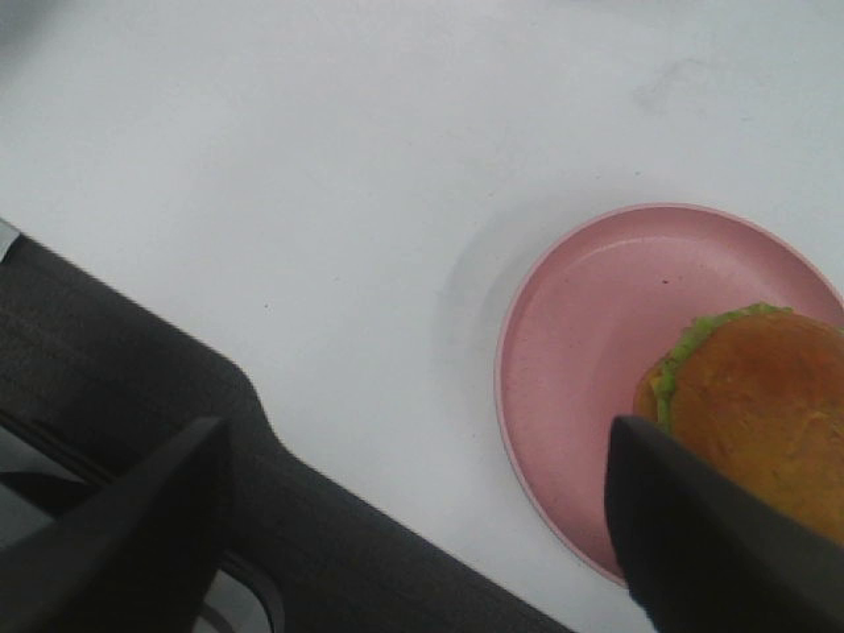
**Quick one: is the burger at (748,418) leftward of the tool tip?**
no

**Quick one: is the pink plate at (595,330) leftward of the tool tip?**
no

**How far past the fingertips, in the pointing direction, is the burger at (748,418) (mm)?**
Approximately 134mm.

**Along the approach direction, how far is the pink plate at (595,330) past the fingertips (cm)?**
Approx. 23.7cm.

